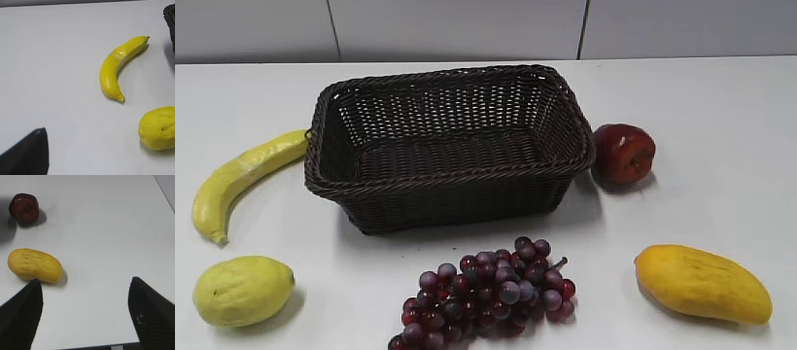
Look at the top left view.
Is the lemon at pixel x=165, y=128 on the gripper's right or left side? right
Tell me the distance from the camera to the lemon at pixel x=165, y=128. ~355 mm
